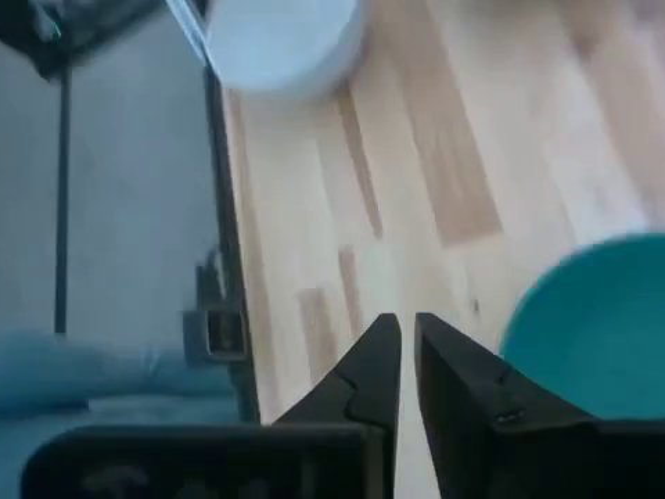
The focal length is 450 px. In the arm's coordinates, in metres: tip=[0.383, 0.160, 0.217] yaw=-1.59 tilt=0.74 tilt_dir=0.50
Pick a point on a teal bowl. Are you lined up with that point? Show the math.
Teal bowl: pixel (654, 333)
Spot straight below the gripper: (512, 358)
Gap right in the image: about 0.083 m
Gap up in the image: about 0.012 m
Image right, in the arm's axes = (cos(yaw), sin(yaw)) = (cos(-1.59), sin(-1.59)) = (-0.019, -1.000)
Image up, in the arm's axes = (-sin(yaw), cos(yaw)) = (1.000, -0.019)
Move = gap right * image right + gap up * image up = 0.083 * (-0.019, -1.000) + 0.012 * (1.000, -0.019) = (0.010, -0.083) m
New position = tip + move = (0.383, 0.160) + (0.010, -0.083) = (0.393, 0.077) m
Length of the move = sqrt(0.010^2 + (-0.083)^2) = 0.084 m
Lined up (within 0.02 m)? 0.084 >= 0.02, so no
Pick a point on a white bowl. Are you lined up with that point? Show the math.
White bowl: pixel (284, 43)
Spot straight below the gripper: (512, 358)
Gap right in the image: about -0.192 m
Gap up in the image: about 0.307 m
Image right, in the arm's axes = (cos(yaw), sin(yaw)) = (cos(-1.59), sin(-1.59)) = (-0.019, -1.000)
Image up, in the arm's axes = (-sin(yaw), cos(yaw)) = (1.000, -0.019)
Move = gap right * image right + gap up * image up = -0.192 * (-0.019, -1.000) + 0.307 * (1.000, -0.019) = (0.311, 0.186) m
New position = tip + move = (0.383, 0.160) + (0.311, 0.186) = (0.694, 0.346) m
Length of the move = sqrt(0.311^2 + 0.186^2) = 0.362 m
Lined up (within 0.02 m)? 0.362 >= 0.02, so no
